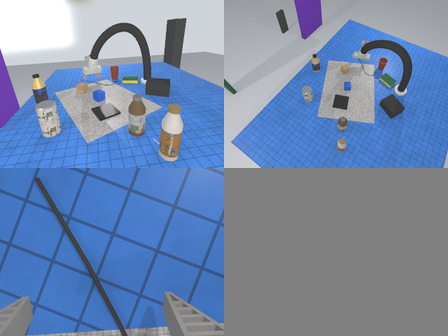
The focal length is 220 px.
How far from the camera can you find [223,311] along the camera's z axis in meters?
0.152

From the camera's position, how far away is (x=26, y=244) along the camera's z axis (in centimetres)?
16.4

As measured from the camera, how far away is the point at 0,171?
16.6 cm

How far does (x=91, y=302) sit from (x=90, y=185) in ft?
0.279

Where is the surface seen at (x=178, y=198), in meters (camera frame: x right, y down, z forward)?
(0.047, -0.039, 0.155)

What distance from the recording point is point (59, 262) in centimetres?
16.2

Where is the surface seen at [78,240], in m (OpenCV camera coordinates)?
(-0.024, -0.008, 0.161)

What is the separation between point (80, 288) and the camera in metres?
0.161

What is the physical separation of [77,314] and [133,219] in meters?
0.080

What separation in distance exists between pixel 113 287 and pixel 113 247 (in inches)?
1.15

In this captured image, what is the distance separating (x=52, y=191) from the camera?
0.163 metres

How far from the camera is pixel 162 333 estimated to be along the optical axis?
0.510 ft

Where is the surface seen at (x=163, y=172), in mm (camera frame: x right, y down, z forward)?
(37, -57, 156)

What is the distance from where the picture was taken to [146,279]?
157 millimetres

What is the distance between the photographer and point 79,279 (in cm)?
16.1
